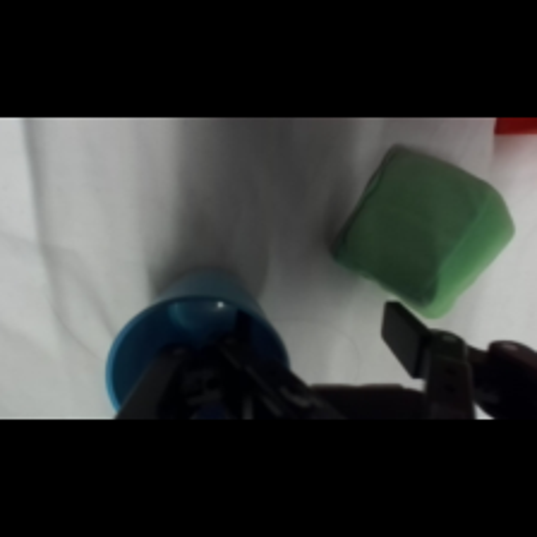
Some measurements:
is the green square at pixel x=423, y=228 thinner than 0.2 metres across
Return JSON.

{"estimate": true}

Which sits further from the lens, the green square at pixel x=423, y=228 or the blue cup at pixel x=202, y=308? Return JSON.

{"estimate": "blue cup"}

